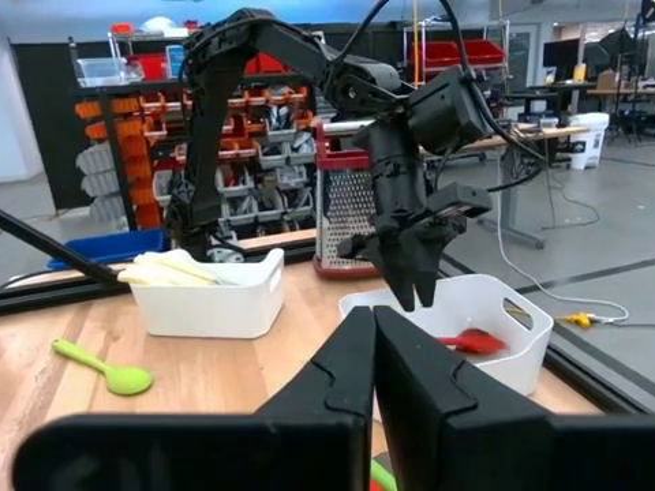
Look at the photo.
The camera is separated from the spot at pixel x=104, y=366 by 21 in.
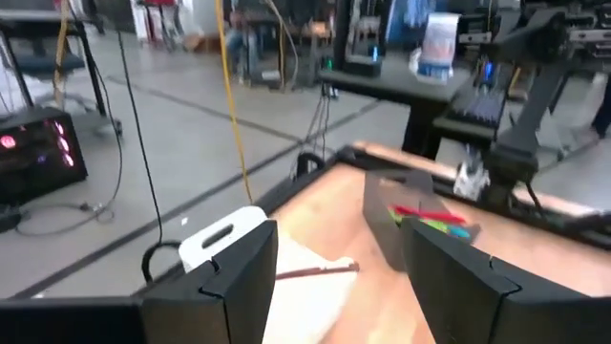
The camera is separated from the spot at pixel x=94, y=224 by 69 in.
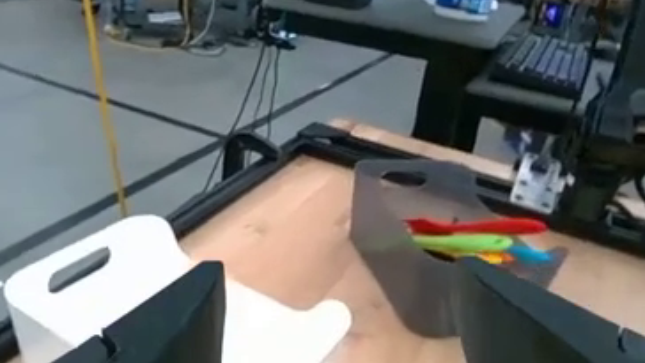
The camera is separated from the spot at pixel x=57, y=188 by 91 in.
